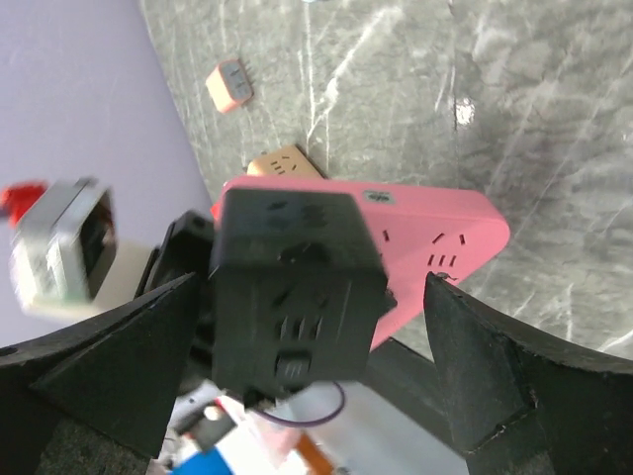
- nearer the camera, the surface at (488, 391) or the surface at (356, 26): the surface at (488, 391)
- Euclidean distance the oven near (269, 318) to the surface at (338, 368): not in view
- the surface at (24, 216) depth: 151 mm
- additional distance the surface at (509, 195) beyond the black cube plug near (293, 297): 107 mm
